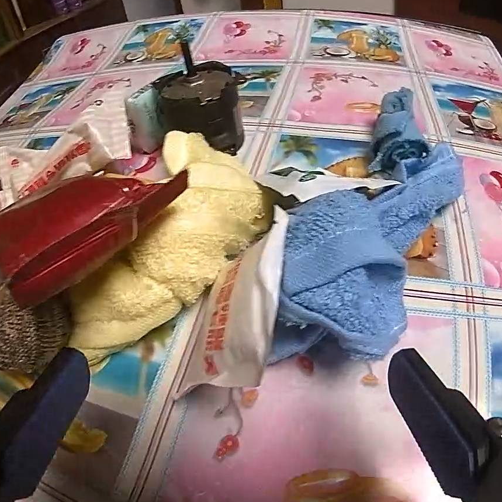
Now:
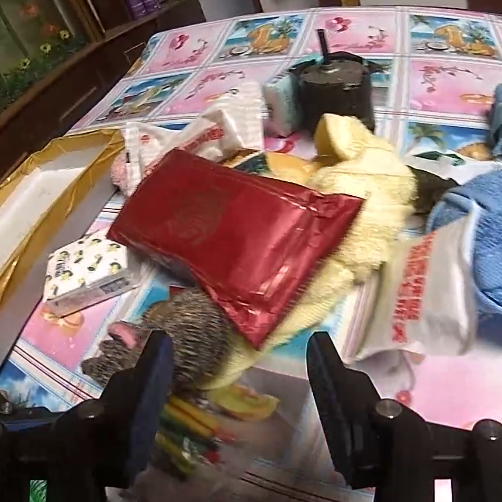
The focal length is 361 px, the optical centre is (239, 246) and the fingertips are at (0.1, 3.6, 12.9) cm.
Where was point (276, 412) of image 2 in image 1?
[103, 446]
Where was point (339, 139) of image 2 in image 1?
[177, 157]
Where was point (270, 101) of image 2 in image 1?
[131, 117]
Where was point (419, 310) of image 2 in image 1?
[223, 339]
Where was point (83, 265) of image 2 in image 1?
out of view
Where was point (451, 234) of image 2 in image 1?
[255, 253]
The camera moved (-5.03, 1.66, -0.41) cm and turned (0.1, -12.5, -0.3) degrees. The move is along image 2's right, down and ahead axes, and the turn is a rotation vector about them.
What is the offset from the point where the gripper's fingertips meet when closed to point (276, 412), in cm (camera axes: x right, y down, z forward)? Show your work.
In image 1: (103, 446)
Lens distortion: too large to triangulate
Estimated depth ≈ 15.9 cm
Right of the camera ≈ 1.7 cm
Down from the camera ≈ 7.9 cm
From the fingertips = (right, down, depth) − fingertips = (1.7, 7.9, 15.9) − (0.1, 3.6, 12.9) = (1.6, 4.3, 3.0) cm
Would closing now pinch that exact spot? no
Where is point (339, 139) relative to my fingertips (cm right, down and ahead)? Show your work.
In image 1: (177, 157)
Lens distortion: too large to triangulate
Estimated depth ≈ 20.2 cm
Right of the camera ≈ 6.0 cm
Down from the camera ≈ -6.4 cm
From the fingertips = (right, down, depth) − fingertips = (6.0, -6.4, 20.2) − (0.1, 3.6, 12.9) = (5.9, -10.0, 7.3) cm
Would closing now pinch that exact spot? no
